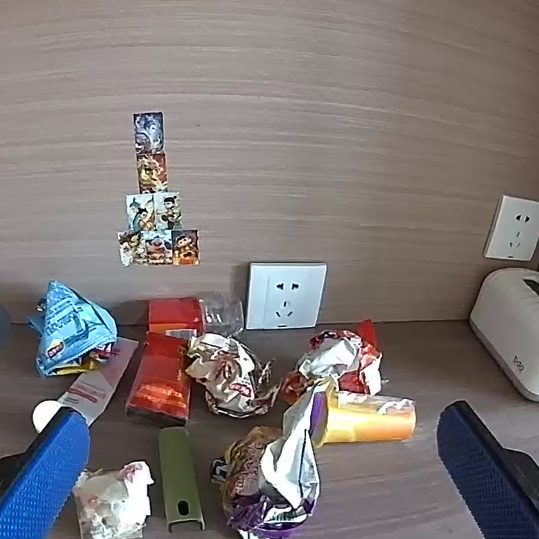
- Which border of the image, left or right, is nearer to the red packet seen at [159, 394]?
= left
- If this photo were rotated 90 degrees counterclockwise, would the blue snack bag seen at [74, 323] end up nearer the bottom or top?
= bottom
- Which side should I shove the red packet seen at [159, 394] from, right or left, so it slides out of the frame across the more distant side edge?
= left
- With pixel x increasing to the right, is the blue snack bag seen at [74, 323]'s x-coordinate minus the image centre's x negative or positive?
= negative
